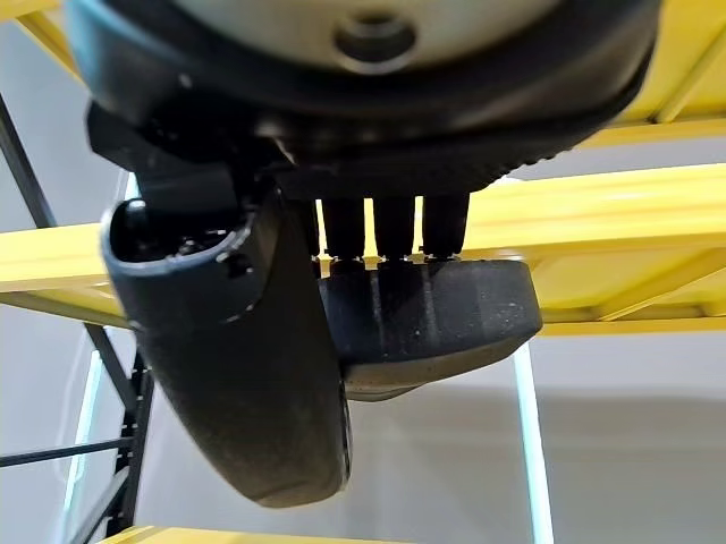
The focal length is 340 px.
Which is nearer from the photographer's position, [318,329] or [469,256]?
[318,329]

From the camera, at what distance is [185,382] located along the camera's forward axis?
2.50 inches

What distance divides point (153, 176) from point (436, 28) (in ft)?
0.160

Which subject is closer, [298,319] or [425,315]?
[298,319]

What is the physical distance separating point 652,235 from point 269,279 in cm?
10.6

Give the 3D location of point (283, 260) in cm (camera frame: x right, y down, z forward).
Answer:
(-1.5, -0.4, 6.3)

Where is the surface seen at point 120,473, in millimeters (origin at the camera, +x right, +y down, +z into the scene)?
(-492, 387, 694)

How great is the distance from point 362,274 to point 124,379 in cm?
74.6

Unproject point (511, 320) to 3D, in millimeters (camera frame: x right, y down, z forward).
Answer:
(42, 10, 96)

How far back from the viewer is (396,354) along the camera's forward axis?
0.293 ft

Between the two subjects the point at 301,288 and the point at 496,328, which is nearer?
the point at 301,288

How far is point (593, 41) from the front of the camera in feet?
0.141

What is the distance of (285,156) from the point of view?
2.38 inches

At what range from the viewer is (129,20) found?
4.2 centimetres

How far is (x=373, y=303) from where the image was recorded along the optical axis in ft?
0.322

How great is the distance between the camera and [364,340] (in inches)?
3.57

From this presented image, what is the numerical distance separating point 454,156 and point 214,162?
4.0 cm

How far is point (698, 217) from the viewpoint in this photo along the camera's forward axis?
9.3 centimetres

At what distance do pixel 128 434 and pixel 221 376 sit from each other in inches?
33.12

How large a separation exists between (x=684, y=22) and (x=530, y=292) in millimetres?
255

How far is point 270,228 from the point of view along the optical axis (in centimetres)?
6.0
